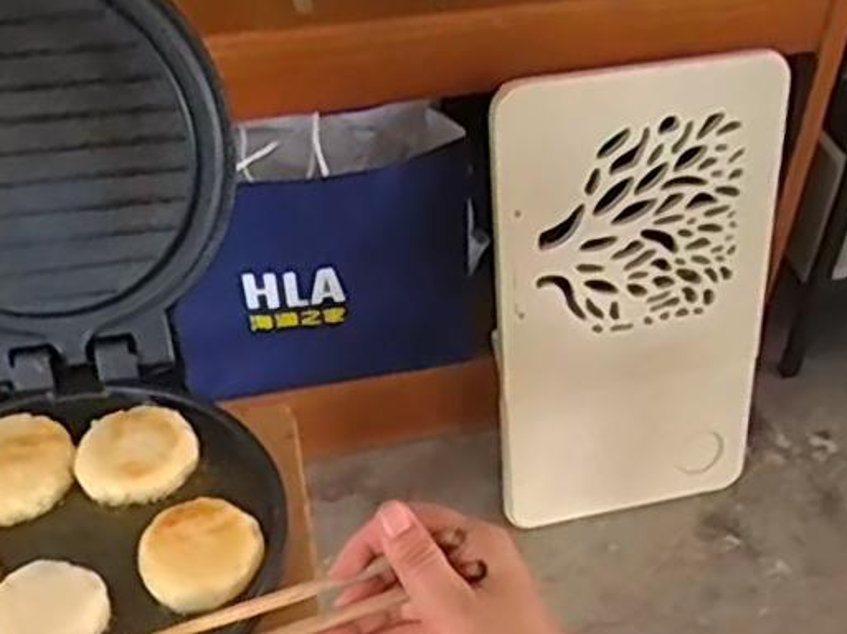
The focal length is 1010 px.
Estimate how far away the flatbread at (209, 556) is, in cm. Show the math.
Opposite edges: (137, 556), (264, 556)
Real size: about 7.4 cm
Size in pixels = 264 - 137 = 127 px
Depth = focal length * real size / size in pixels = 1010 * 7.4 / 127 = 58.9 cm
